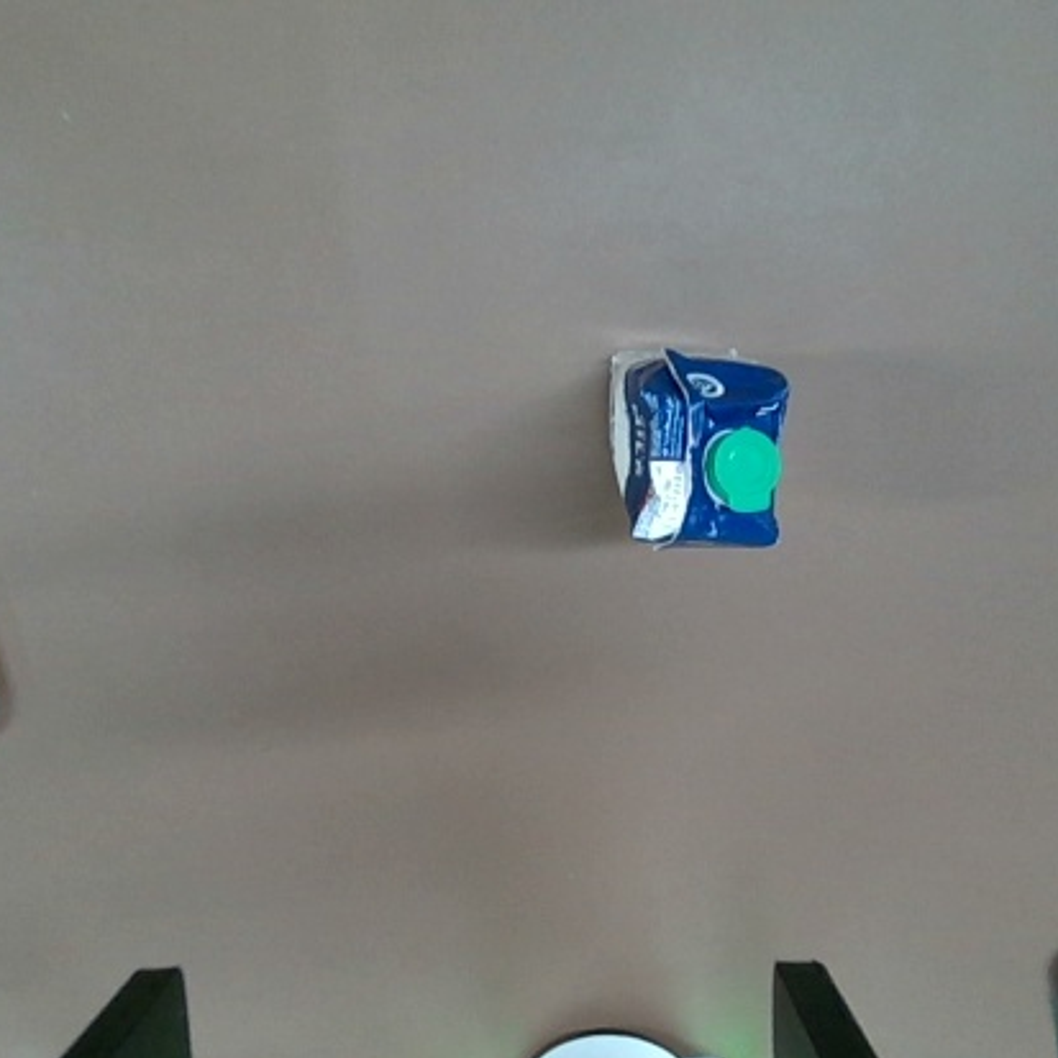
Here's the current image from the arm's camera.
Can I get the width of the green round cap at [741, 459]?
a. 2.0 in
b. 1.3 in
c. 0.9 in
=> b
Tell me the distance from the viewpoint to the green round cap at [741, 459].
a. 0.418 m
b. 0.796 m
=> a
